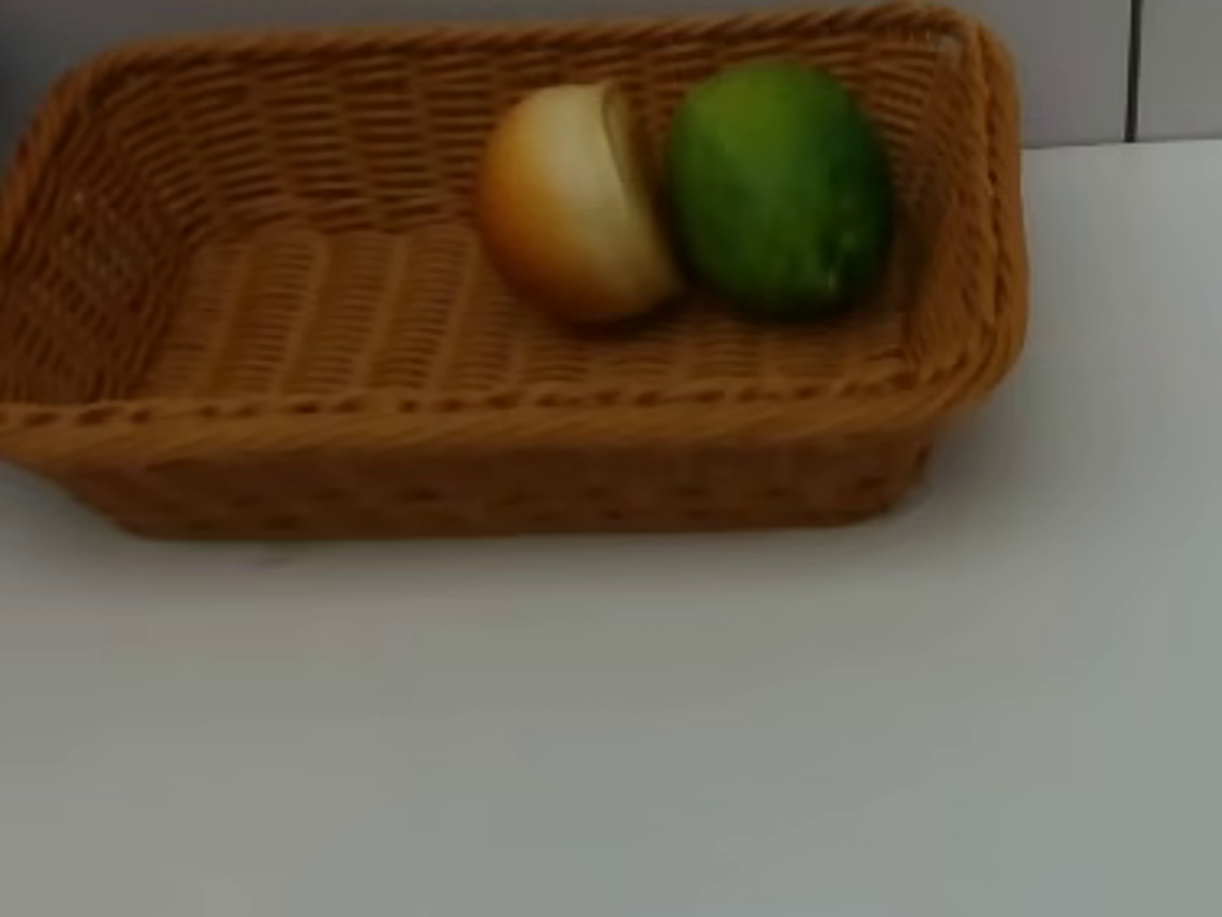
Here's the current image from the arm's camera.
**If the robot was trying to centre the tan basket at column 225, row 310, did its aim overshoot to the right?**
yes

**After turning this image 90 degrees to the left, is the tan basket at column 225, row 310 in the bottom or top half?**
bottom

